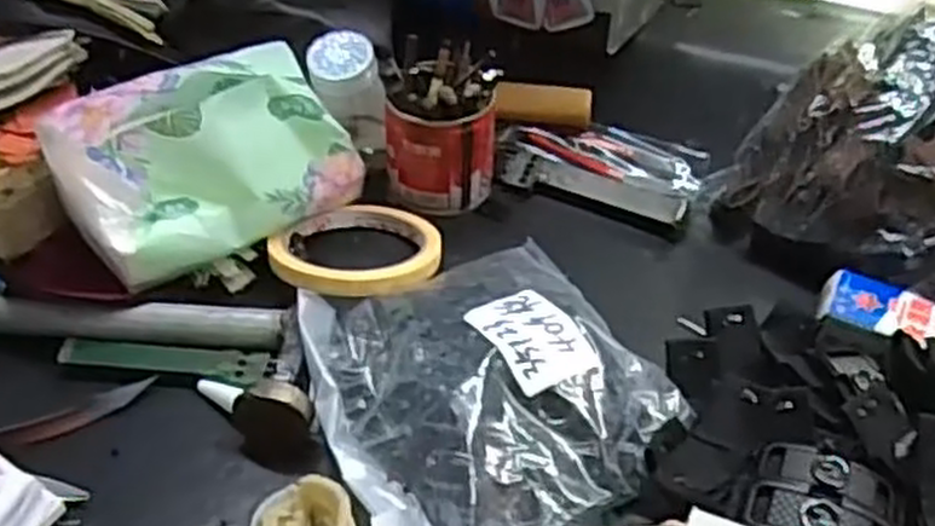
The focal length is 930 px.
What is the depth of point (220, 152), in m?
0.46
